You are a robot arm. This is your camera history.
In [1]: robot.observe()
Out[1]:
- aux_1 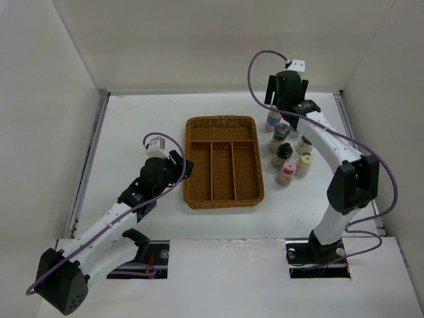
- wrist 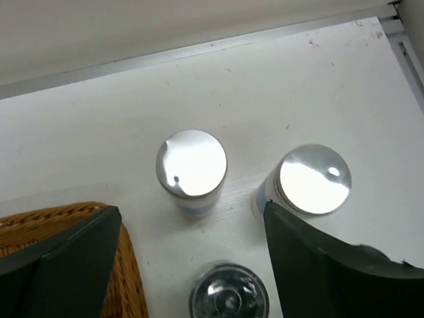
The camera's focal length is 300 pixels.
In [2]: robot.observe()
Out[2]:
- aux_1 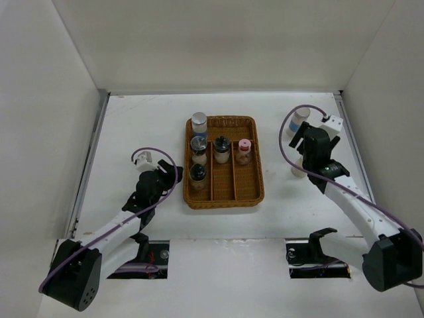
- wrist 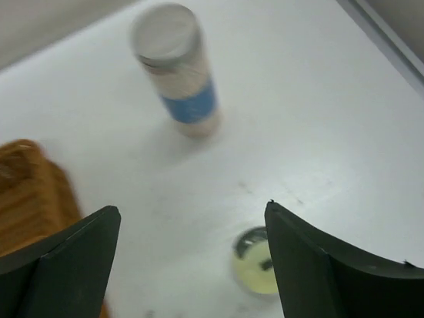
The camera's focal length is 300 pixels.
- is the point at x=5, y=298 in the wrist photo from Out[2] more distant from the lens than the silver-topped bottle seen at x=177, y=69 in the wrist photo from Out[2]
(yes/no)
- No
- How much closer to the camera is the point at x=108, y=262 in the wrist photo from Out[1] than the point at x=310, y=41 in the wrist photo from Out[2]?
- 27.7 cm
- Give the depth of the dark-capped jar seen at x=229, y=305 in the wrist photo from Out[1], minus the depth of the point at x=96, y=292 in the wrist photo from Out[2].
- 11.4 cm
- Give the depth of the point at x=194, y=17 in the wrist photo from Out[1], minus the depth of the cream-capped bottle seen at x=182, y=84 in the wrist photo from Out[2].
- 13.1 cm
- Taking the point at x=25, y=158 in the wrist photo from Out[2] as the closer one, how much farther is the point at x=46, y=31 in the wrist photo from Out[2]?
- 12.3 cm
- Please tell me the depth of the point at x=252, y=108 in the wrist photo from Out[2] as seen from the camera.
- 38.1 cm
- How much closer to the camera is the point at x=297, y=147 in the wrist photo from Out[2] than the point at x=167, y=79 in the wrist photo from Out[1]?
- 8.2 cm
